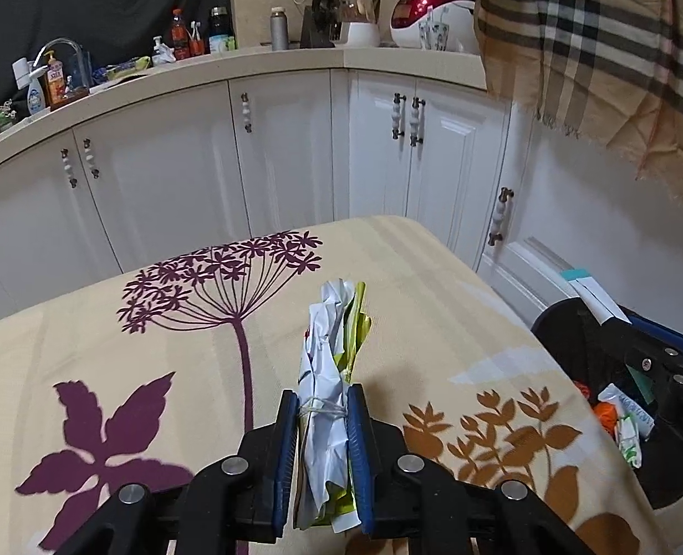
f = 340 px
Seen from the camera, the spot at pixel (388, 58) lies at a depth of 0.680 m.
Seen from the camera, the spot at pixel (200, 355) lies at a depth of 0.190 m.
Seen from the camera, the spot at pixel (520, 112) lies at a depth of 0.464 m.
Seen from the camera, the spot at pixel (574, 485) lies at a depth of 0.117 m.
